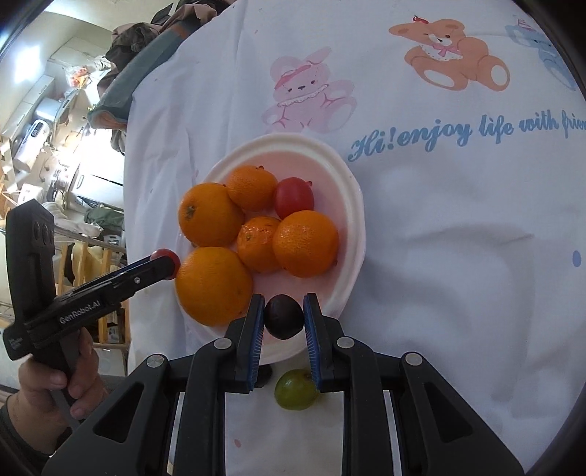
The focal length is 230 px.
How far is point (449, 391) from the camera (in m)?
0.045
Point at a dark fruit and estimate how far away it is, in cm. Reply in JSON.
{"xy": [284, 314], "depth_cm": 10.9}
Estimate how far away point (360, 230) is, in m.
0.127
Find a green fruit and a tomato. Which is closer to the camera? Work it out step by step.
Green fruit: at (296, 392), depth: about 12.7 cm
Tomato: at (293, 195), depth: about 16.3 cm
Depths: 12.7 < 16.3
Closer: green fruit
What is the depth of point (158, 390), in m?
0.049
